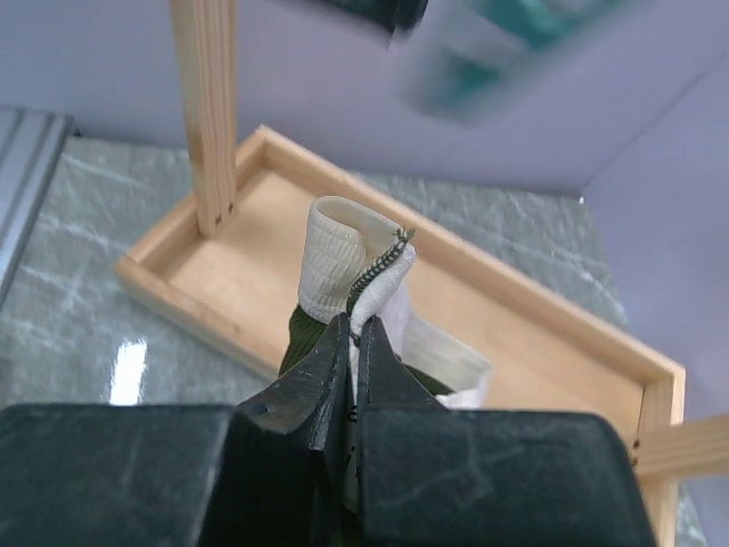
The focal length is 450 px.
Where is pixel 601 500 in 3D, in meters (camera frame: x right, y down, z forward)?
(0.015, 0.015, 0.029)

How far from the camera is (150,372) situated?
415mm

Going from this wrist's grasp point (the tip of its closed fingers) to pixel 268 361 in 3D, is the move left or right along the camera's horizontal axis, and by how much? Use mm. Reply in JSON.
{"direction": "left", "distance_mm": 88}

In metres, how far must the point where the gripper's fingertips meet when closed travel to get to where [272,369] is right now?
0.276

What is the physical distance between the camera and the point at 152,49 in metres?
0.459

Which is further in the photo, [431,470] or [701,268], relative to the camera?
[701,268]

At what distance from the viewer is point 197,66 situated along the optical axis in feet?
1.010

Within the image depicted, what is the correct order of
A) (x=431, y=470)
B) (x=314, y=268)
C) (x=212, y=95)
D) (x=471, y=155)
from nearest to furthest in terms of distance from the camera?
(x=431, y=470)
(x=314, y=268)
(x=212, y=95)
(x=471, y=155)

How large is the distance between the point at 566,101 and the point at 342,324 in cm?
53.7

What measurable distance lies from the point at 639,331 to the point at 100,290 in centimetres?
63.3

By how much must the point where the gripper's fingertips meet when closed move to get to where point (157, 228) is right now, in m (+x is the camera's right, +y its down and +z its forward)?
(-0.202, -0.060, 0.280)

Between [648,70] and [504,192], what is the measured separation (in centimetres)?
22.3

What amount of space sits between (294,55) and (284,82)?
1.47 inches

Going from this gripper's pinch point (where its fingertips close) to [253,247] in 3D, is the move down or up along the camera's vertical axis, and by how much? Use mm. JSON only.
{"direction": "up", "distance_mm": 45}

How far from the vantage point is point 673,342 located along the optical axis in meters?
0.530

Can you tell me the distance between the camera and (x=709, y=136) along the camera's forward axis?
1.699ft

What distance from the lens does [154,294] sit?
40.2 cm

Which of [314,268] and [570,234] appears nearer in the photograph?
[314,268]

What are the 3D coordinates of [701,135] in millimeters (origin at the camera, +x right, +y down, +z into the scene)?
(390, -162, 527)

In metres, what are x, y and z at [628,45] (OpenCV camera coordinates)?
(0.282, -0.250, 0.490)

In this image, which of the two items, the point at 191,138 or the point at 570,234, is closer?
the point at 191,138

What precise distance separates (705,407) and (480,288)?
0.274 m

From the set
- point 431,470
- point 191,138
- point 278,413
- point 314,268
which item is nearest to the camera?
point 431,470

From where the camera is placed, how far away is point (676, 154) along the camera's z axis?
0.556 meters

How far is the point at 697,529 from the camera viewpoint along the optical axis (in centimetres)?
47.7

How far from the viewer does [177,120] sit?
53.4cm

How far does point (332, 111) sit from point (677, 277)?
18.23 inches
